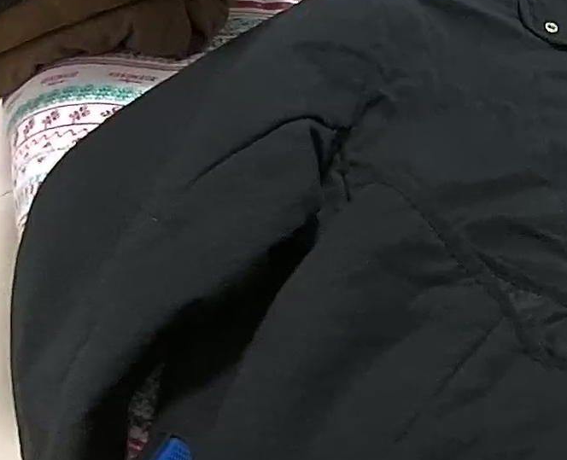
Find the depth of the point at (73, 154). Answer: 26.4 centimetres
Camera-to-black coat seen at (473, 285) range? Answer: 17.4 centimetres
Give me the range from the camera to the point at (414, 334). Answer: 15.9 centimetres
